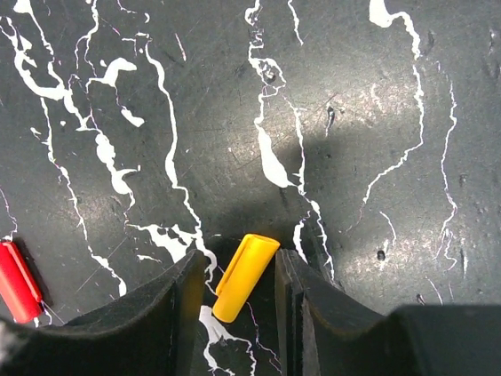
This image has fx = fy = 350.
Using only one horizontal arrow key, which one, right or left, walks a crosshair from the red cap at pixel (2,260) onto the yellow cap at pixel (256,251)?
Right

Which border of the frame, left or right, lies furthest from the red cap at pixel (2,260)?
Right

